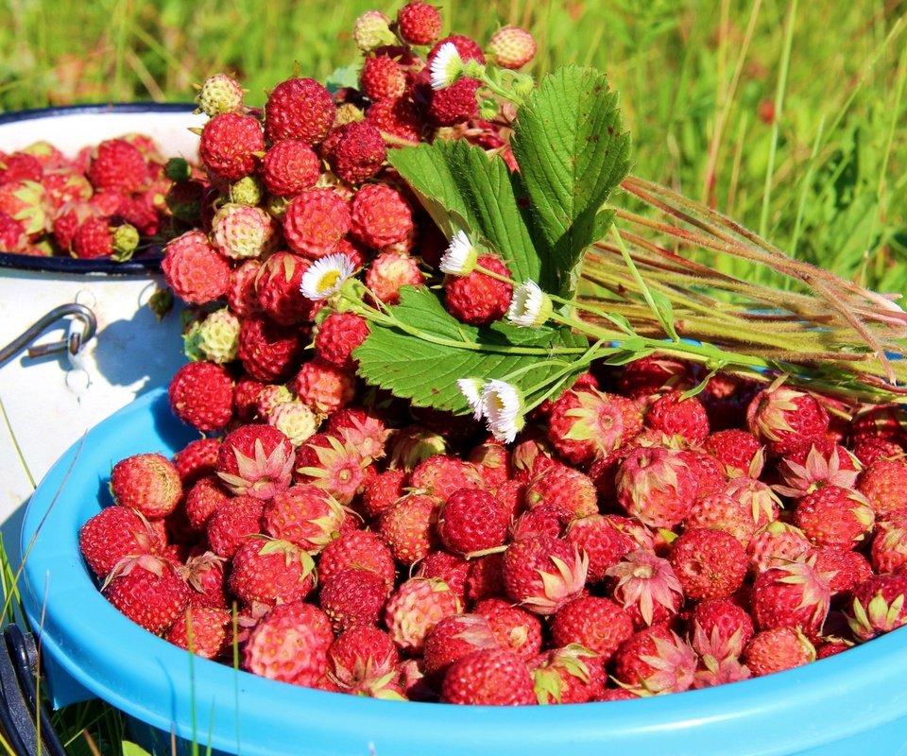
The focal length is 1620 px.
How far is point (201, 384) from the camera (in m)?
0.335
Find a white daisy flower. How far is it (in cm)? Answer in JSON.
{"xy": [503, 409], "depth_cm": 29.0}
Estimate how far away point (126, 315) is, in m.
0.378
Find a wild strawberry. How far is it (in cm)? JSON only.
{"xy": [488, 679], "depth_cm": 25.9}
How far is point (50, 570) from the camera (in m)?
0.294
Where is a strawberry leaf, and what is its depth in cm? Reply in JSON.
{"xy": [569, 166], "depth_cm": 31.2}
